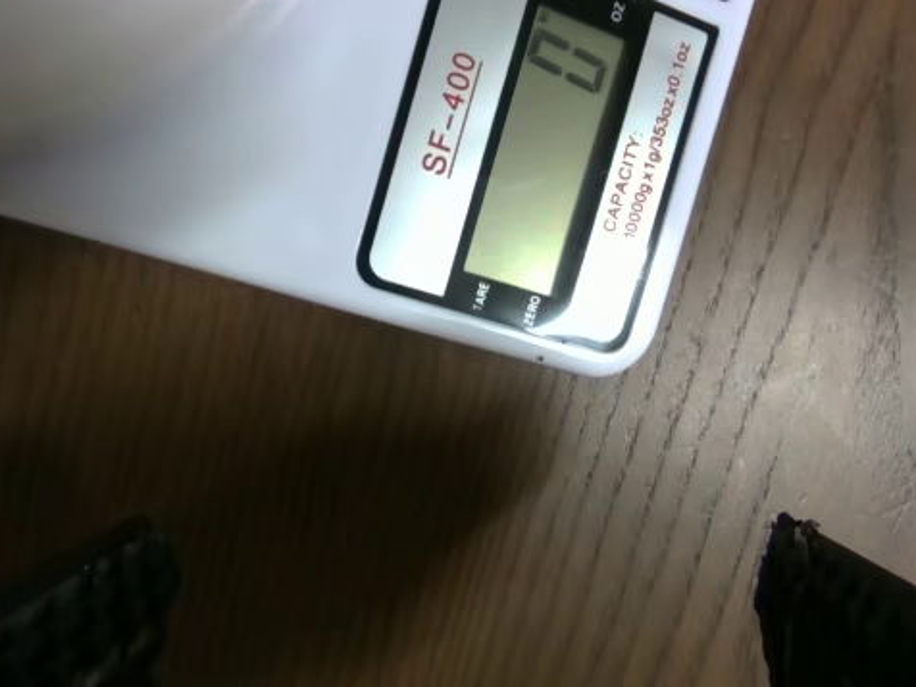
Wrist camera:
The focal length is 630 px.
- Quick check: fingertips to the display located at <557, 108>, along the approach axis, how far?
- 2.2 in along the approach axis.
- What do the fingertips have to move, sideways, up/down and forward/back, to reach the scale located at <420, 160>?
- Estimate: 0.4 in left, 2.0 in up and 1.8 in forward.
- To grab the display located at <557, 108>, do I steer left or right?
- Going by the photo, right.
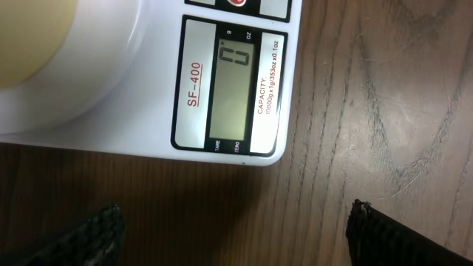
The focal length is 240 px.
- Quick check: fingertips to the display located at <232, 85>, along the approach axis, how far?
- 2.2 in along the approach axis.
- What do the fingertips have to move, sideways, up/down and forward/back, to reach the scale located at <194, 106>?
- Estimate: 0.9 in left, 1.2 in up and 1.9 in forward.
